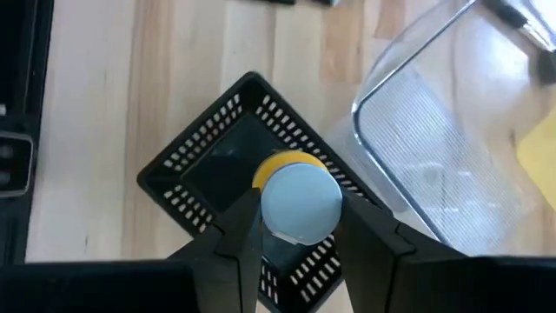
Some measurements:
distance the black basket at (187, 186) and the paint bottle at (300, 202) 6.7 in
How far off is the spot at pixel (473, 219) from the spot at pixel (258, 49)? 10.6 in
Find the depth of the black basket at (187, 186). 9.4 in
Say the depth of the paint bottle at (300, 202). 3.6 in
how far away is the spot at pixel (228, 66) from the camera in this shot 10.0 in
